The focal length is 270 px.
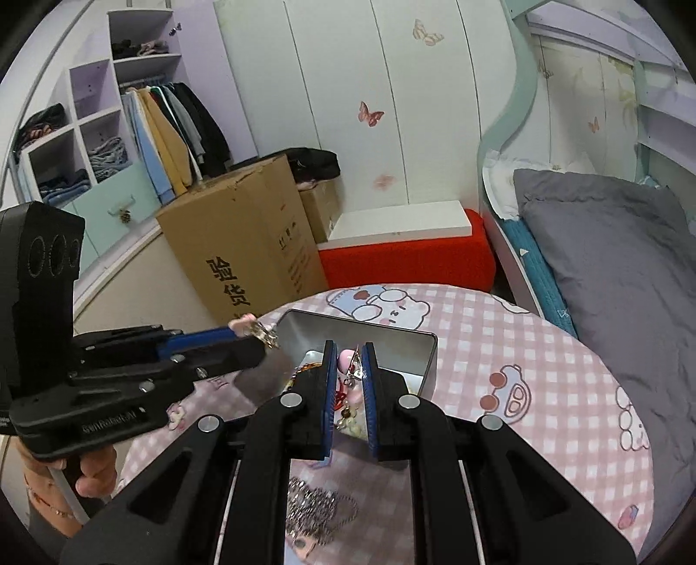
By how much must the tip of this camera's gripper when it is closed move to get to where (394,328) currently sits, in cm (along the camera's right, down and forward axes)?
(3.6, -0.1, 7.5)

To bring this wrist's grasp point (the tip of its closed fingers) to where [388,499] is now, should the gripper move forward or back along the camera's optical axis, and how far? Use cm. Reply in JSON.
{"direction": "forward", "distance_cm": 2.3}

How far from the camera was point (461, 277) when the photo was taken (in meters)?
1.114

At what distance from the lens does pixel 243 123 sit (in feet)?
3.679

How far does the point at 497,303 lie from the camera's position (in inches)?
10.92

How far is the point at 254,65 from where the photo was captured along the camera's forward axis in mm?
953

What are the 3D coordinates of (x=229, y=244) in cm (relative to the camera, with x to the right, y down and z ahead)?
(-36.8, -12.3, 78.7)

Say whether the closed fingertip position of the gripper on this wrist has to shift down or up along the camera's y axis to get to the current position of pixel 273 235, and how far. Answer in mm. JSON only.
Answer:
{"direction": "up", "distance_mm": 185}

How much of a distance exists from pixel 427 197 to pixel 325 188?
20.54 inches

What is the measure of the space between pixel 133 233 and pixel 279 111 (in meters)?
0.886

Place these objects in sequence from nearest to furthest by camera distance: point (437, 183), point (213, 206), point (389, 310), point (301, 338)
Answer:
point (301, 338) < point (389, 310) < point (213, 206) < point (437, 183)

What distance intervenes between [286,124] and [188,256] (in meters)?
0.803

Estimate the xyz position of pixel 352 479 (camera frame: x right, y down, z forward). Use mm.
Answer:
(5, 156, 171)

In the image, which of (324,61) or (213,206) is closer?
(213,206)

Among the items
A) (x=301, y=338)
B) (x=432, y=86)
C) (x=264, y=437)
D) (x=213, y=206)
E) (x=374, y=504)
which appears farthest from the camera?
(x=432, y=86)

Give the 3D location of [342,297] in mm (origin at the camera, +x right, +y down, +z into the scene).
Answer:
(-6, 18, 352)

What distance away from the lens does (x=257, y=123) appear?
115.9 centimetres

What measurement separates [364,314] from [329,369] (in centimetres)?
21.5

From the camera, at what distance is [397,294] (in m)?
0.326

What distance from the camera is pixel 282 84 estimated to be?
1.020 m

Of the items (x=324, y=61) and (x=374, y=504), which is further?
(x=324, y=61)

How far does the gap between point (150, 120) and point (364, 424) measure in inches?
49.32

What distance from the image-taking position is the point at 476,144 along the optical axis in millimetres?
1051

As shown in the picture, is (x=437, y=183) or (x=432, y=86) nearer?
(x=432, y=86)

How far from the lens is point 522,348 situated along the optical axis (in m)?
0.224

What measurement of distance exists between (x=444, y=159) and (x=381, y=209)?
1.352 feet

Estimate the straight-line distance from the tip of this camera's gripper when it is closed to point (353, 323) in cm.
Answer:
9.4
